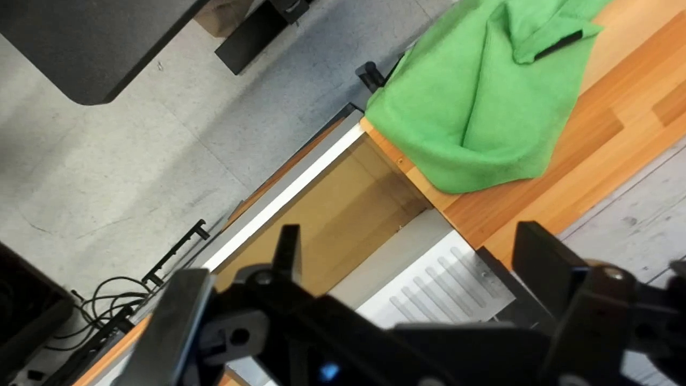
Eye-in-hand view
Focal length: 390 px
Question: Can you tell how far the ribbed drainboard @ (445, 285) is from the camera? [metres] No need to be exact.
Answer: Around 0.46 m.

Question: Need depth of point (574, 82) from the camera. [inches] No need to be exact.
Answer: Around 14 in.

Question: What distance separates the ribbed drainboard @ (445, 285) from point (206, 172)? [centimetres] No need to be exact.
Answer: Around 72 cm.

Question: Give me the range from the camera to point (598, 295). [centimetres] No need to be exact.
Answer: Around 10 cm.

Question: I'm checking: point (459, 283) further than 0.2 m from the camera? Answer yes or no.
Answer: Yes.

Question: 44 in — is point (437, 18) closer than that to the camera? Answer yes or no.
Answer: Yes.

